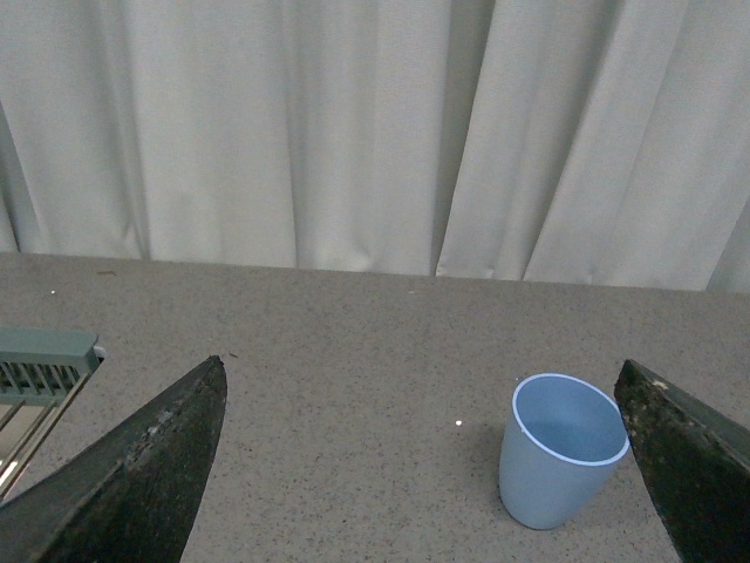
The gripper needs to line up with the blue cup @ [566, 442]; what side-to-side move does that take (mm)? 146 millimeters to the right.
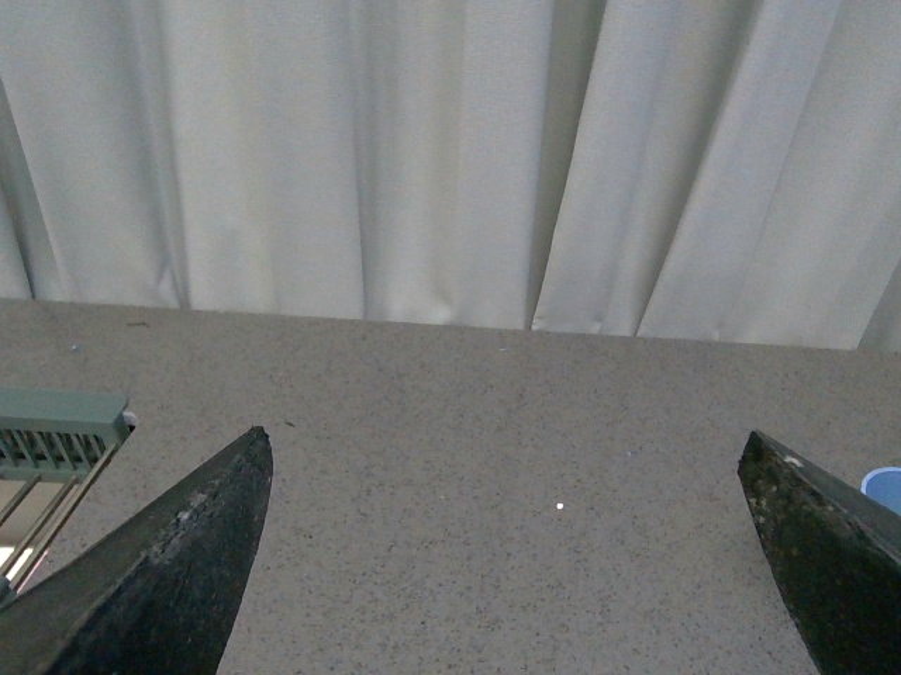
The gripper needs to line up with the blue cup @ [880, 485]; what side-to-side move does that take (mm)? 261 millimeters to the right.
